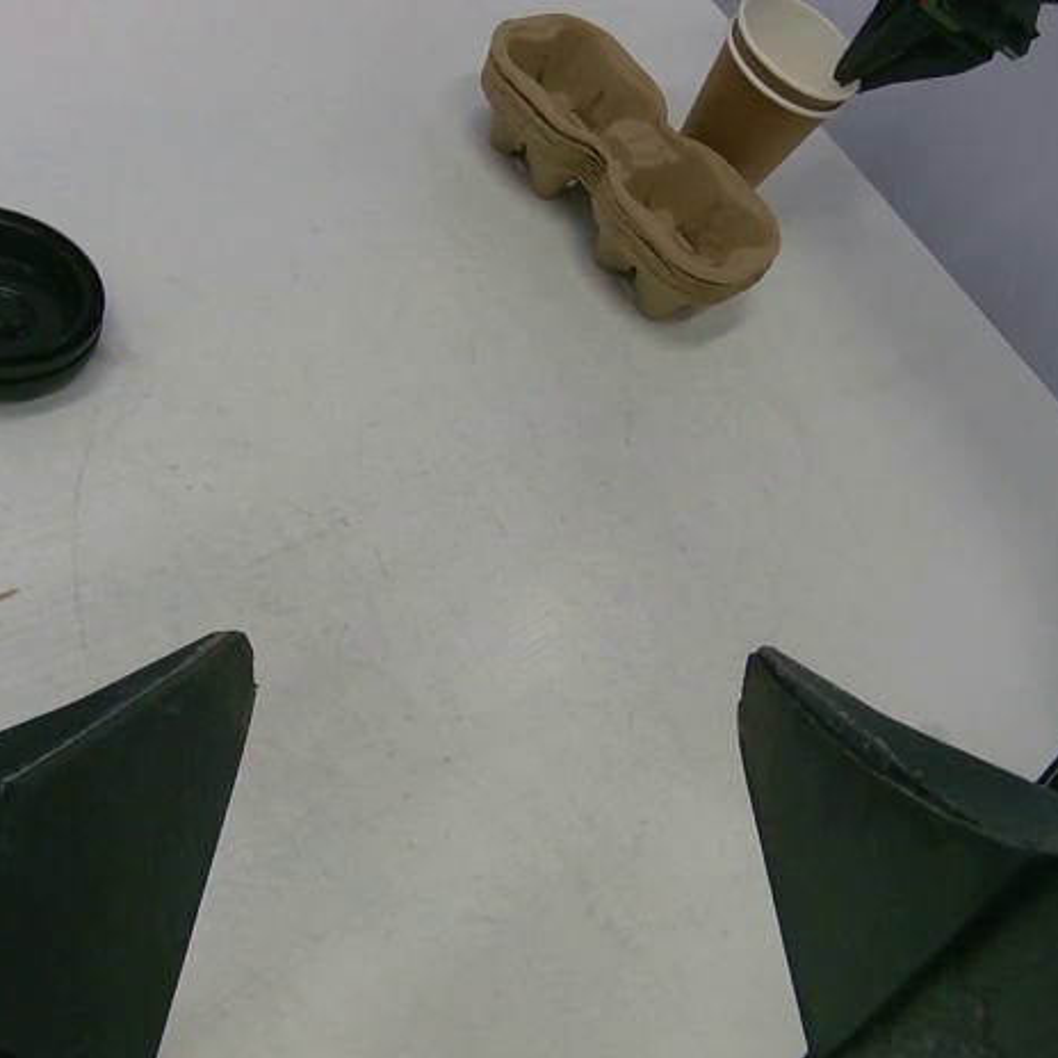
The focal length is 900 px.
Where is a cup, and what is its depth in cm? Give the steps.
Pixel: (771, 90)
Edges: (721, 50), (820, 124)
Span in the image = sqrt((820 - 721)^2 + (124 - 50)^2) = 124 px
Real span: about 7.5 cm
Depth = focal length * real span / span in the image = 900 * 7.5 / 124 = 54.4 cm
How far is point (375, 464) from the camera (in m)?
0.45
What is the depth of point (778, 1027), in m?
0.40
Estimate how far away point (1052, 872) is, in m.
0.06
